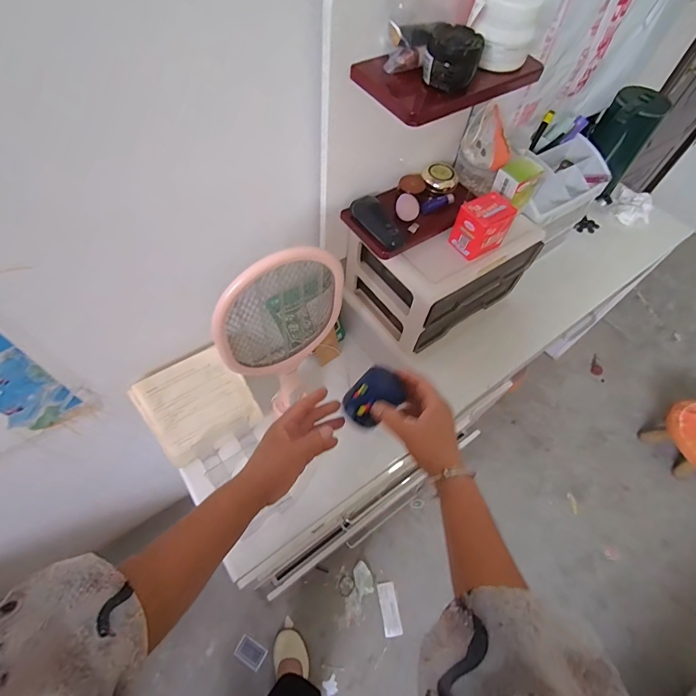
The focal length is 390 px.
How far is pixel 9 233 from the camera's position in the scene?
47.2cm

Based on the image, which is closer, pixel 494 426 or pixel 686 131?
pixel 494 426

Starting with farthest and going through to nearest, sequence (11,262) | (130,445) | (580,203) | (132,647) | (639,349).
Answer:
(639,349)
(130,445)
(580,203)
(11,262)
(132,647)

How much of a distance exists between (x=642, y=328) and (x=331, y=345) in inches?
63.28

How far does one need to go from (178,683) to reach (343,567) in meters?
0.535

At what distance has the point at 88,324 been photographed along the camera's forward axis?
2.061ft

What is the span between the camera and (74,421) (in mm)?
739

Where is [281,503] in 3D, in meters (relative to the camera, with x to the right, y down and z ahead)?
(-0.138, 0.323, 0.800)

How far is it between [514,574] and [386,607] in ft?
3.277

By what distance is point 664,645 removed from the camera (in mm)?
1095

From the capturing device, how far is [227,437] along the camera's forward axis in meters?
0.845

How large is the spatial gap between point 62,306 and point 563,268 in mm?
1089

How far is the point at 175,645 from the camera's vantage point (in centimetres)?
109.6

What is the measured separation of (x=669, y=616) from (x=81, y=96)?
1842mm

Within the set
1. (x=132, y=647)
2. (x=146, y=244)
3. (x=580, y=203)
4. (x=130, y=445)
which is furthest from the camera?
(x=130, y=445)

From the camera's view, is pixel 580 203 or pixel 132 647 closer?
pixel 132 647

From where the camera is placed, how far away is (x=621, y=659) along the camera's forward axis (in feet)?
3.558

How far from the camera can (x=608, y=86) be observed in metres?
0.939

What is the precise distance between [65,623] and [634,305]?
2.303 meters

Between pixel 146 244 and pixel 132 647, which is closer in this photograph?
pixel 132 647

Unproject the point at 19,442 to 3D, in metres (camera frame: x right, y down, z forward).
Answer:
(-0.599, 0.173, 0.704)

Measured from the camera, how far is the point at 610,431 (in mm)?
1575

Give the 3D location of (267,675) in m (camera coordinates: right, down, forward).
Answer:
(-0.224, 0.914, 1.079)
